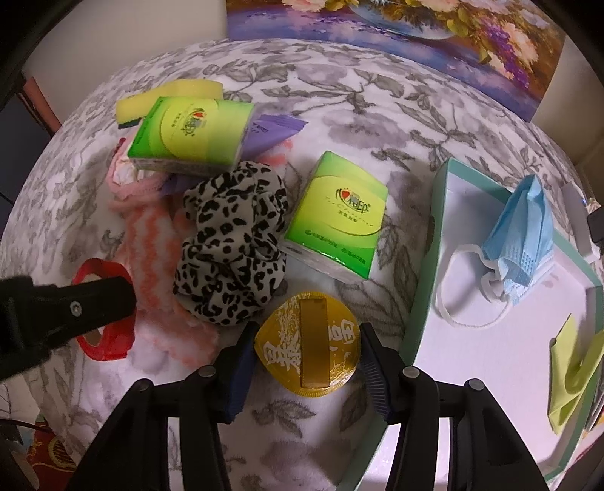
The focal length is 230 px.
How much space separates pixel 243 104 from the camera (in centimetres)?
10.3

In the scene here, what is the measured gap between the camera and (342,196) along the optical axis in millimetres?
113

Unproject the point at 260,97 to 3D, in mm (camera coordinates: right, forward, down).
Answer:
(-46, 186, -170)

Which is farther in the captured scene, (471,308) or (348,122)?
(348,122)

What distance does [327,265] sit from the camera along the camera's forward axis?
4.44 inches

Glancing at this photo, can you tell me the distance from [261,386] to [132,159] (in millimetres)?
143

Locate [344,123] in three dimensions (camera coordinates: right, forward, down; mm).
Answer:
(33, 170, -122)

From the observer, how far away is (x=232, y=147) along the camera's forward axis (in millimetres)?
98

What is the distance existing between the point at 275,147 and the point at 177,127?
0.068 meters

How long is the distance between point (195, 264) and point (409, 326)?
0.114 m

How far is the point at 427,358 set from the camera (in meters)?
0.114

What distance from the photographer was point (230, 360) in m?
0.085

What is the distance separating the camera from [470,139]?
0.565ft

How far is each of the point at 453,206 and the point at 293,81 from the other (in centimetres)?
20.7

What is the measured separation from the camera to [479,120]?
18.4 centimetres

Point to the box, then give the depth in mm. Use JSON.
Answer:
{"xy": [427, 264], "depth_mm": 118}

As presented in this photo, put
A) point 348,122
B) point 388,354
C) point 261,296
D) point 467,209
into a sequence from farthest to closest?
point 348,122
point 467,209
point 261,296
point 388,354

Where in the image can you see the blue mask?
(525, 242)

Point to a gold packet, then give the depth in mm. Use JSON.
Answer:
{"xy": [308, 348], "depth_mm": 102}
